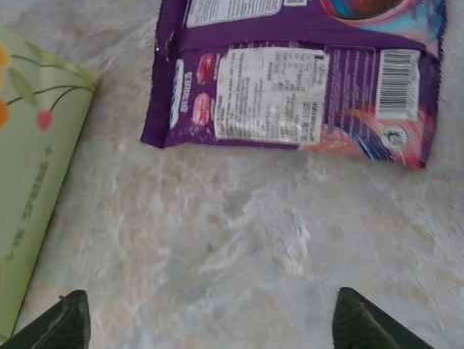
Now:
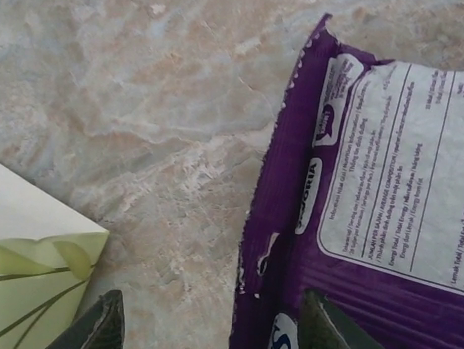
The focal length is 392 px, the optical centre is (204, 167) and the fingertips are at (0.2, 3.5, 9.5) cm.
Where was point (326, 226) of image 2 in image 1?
[189, 18]
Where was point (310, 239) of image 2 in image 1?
[184, 26]
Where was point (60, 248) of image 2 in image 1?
[77, 67]
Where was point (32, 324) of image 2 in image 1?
[65, 93]
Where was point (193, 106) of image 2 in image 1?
[141, 6]
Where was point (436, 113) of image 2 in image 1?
out of view
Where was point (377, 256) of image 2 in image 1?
[205, 20]
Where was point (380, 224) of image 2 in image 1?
[206, 9]
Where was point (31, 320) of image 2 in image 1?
[64, 90]
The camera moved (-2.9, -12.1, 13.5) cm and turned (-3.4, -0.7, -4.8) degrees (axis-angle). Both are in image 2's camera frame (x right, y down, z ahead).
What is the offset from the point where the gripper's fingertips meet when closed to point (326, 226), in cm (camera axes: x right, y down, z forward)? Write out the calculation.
In image 1: (189, 18)
Lens distortion: small
Without the rotation = (189, 18) rotated by (3.4, 0.7, 4.8) degrees = (207, -10)
Disparity in y = -10 - 226 = -236 px
Pixels from centre = -10 - 167 = -177 px
Depth = (focal length * move down - pixels from centre * move ahead) / disparity = (392 * (-12.1) - (-177) * 13.5) / (-236) = (-4743.2 - (-2389.5)) / (-236) = -2353.7 / (-236) = 10.0 cm
Right of the camera = (x - centre x) * depth / focal length = (326 - 204) * 10.0 / 392 = 3.1 cm
Down from the camera = (y - centre y) * depth / focal length = (226 - 167) * 10.0 / 392 = 1.5 cm
Offset = (right, down, depth) - fingertips = (3.1, 1.5, 10.0) - (0.2, 3.5, 9.5) = (2.9, -2.0, 0.5) cm
Between the fingers? maybe
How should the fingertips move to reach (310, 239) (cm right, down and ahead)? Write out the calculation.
In image 1: (184, 26)
Lens distortion: small
Without the rotation = (184, 26) rotated by (3.4, 0.7, 4.8) degrees = (202, -2)
Disparity in y = -2 - 239 = -241 px
Pixels from centre = -2 - 167 = -169 px
Depth = (focal length * move down - pixels from centre * move ahead) / disparity = (392 * (-12.1) - (-169) * 13.5) / (-241) = (-4743.2 - (-2281.5)) / (-241) = -2461.7 / (-241) = 10.2 cm
Right of the camera = (x - centre x) * depth / focal length = (310 - 204) * 10.2 / 392 = 2.8 cm
Down from the camera = (y - centre y) * depth / focal length = (239 - 167) * 10.2 / 392 = 1.9 cm
Offset = (right, down, depth) - fingertips = (2.8, 1.9, 10.2) - (0.2, 3.5, 9.5) = (2.6, -1.6, 0.7) cm
Between the fingers? maybe
